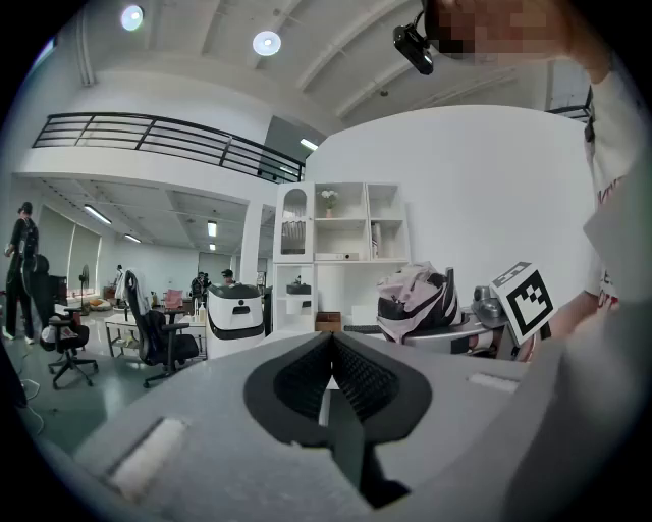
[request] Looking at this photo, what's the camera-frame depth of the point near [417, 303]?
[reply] It's about 0.15 meters away.
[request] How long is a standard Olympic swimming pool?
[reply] 50 metres
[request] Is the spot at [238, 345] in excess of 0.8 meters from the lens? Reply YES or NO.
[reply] YES
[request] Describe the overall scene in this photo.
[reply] This is a wide, round-edged view of a bright indoor workspace with white walls, a high ceiling and an upper level with a black railing. Office chairs and desks are on the left, and a white shelf unit stands near the middle with a pink and black bag-like item beside it. Dark gripper jaws are in the foreground, and part of a person is visible on the right.
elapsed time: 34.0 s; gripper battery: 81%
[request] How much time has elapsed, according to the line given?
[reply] The elapsed time is 34.0 s.
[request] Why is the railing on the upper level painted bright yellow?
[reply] The railing on the upper level is black, not yellow.
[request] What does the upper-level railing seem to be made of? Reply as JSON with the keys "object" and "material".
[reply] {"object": "railing", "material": "metal"}
